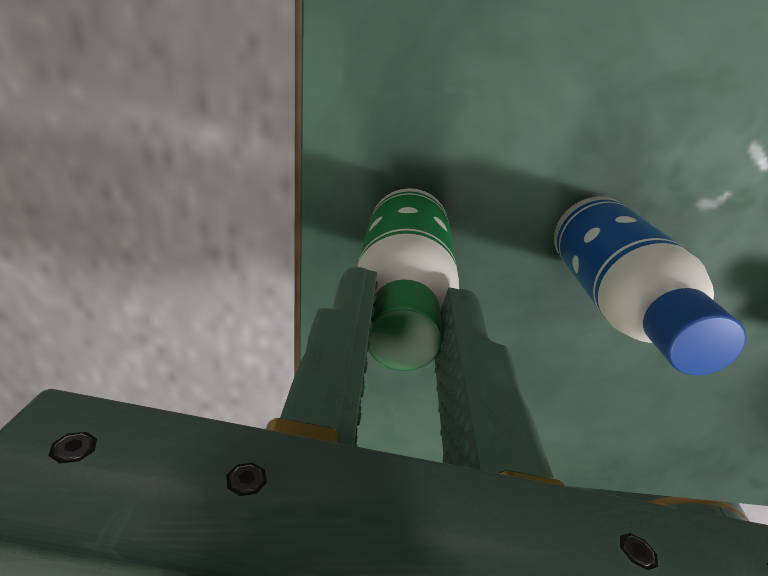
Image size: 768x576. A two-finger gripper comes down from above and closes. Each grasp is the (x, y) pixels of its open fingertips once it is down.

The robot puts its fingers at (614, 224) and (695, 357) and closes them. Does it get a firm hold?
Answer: Yes

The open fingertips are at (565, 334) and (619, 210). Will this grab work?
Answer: No

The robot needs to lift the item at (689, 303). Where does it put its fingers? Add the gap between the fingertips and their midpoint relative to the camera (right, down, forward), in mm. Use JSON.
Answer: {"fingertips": [[601, 368], [732, 216]], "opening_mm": 71, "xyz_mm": [102, 4, 171]}

